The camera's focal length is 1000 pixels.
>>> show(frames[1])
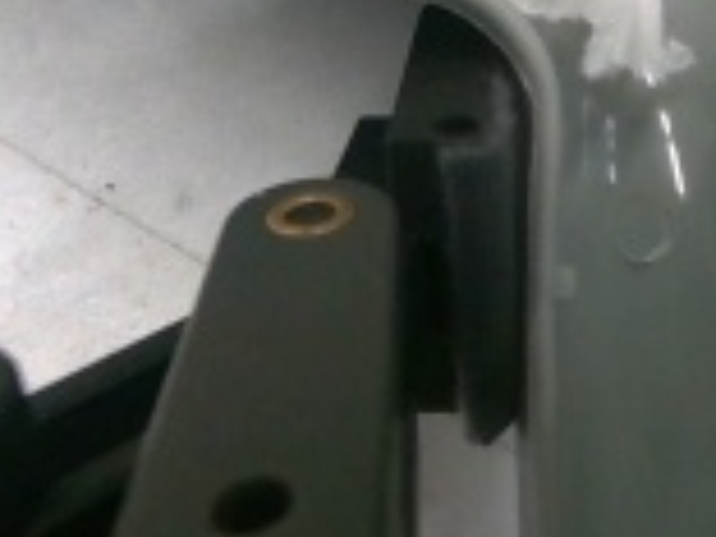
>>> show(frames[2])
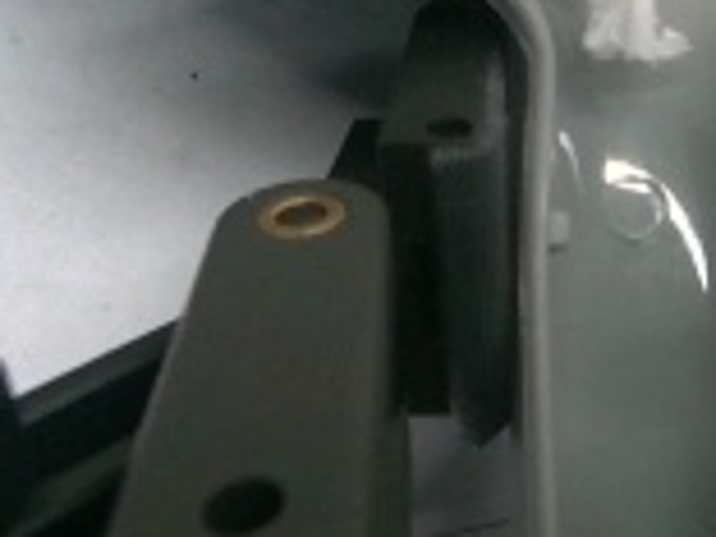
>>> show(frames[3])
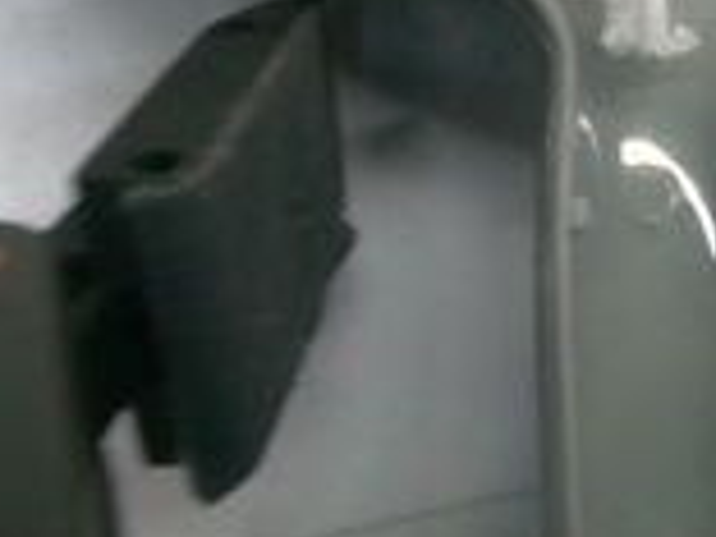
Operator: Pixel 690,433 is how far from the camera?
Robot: 0.08m
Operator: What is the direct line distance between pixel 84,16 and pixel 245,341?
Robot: 0.06m
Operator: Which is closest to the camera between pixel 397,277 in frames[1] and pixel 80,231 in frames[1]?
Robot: pixel 397,277 in frames[1]
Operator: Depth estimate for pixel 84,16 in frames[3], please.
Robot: 0.12m
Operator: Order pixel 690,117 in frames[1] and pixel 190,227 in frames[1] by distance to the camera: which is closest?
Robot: pixel 690,117 in frames[1]
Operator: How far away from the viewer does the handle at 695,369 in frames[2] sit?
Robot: 0.08m
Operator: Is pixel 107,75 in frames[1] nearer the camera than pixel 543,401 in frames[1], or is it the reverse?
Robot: pixel 543,401 in frames[1]
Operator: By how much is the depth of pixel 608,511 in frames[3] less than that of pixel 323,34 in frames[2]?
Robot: 0.04m
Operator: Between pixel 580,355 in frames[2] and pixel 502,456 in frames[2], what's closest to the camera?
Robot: pixel 580,355 in frames[2]
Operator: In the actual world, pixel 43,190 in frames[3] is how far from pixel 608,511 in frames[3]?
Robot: 0.07m
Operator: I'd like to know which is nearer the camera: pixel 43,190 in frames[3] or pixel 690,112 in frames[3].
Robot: pixel 690,112 in frames[3]
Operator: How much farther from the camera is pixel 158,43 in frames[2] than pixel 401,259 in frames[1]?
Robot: 0.04m
